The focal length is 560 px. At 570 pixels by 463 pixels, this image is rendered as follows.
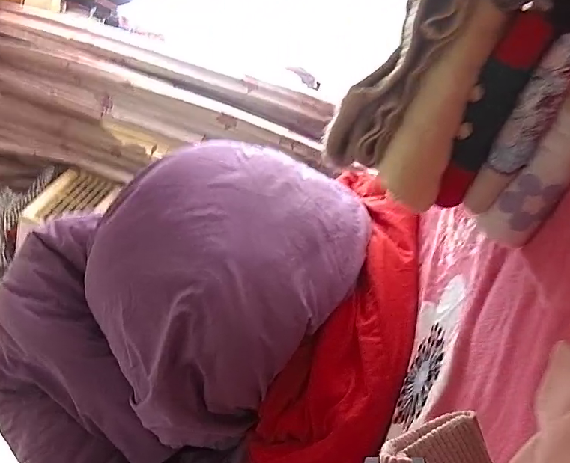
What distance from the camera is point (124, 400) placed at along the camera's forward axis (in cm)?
80.0

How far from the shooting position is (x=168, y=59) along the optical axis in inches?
84.93

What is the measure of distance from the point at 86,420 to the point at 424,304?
1.837 feet

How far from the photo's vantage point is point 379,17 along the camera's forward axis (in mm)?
2930

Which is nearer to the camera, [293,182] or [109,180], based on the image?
[293,182]

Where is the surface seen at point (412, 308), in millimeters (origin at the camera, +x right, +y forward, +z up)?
(164, 704, -99)

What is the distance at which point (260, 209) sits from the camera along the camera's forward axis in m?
0.736

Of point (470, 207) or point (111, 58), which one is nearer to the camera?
point (470, 207)

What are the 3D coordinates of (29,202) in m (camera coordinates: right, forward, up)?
(-1.067, 2.161, 0.160)

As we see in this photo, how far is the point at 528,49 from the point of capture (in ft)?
1.297

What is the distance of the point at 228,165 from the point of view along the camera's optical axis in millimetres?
792

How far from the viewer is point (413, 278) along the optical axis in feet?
2.457

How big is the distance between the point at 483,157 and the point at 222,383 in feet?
1.373

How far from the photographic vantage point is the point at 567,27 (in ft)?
1.218

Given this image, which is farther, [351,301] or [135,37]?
[135,37]

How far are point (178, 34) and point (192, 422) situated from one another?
227.4cm

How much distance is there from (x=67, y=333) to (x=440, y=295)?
53.9cm

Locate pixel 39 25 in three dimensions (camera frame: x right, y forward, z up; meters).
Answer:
(-1.068, 2.114, 0.907)

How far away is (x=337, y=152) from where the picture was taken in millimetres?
466

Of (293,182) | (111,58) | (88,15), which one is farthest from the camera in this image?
(88,15)

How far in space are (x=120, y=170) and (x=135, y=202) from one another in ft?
5.561

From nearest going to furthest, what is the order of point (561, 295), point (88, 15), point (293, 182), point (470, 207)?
point (561, 295) < point (470, 207) < point (293, 182) < point (88, 15)

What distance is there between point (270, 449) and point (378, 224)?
390 millimetres
